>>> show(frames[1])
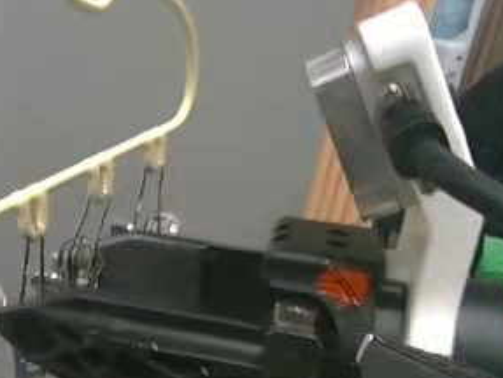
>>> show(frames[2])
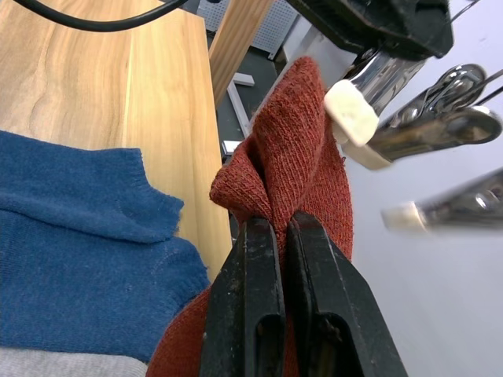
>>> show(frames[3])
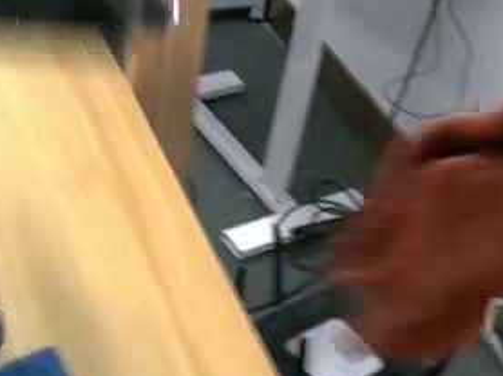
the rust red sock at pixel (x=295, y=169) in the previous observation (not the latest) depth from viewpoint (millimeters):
90
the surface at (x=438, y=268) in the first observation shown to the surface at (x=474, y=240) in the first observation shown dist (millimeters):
9
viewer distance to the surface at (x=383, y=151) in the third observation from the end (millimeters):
146
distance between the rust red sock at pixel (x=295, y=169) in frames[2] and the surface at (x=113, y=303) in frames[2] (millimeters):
182
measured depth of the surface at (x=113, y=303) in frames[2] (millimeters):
210
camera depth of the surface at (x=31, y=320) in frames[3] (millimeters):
298
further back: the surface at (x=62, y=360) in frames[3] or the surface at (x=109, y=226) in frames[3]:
surface at (x=109, y=226) in frames[3]
